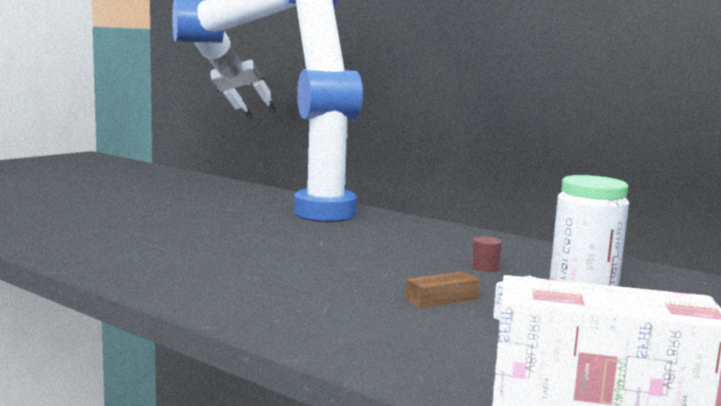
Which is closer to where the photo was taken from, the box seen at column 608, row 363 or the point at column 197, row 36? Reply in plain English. Looks like the box seen at column 608, row 363.
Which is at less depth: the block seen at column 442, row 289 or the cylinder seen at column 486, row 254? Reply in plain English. Should be the block.
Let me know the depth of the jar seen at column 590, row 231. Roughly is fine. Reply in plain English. The camera is 78 centimeters from the jar seen at column 590, row 231.
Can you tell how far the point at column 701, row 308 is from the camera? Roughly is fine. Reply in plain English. Depth: 49 centimeters.
